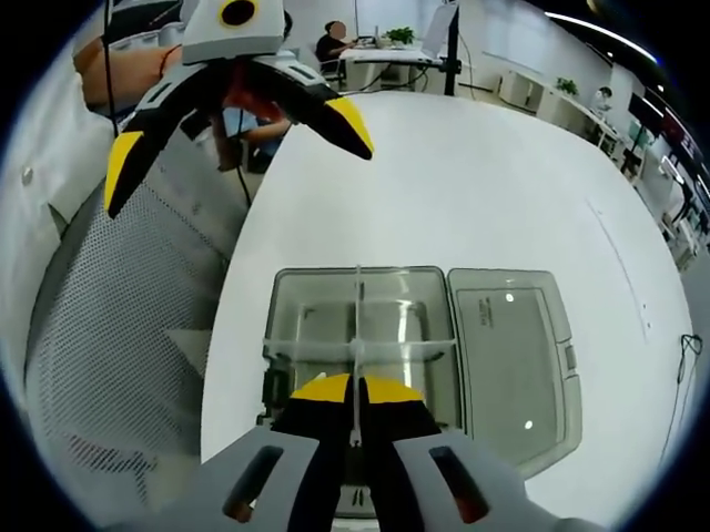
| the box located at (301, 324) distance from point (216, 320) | 8.6 centimeters |
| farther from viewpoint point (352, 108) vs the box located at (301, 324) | the box located at (301, 324) |
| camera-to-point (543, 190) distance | 26.8 centimeters |
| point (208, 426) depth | 13.6 centimeters |
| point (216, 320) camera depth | 18.9 centimeters |
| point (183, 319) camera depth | 18.6 centimeters |
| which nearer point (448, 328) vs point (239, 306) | point (448, 328) |
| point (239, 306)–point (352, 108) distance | 18.8 centimeters |
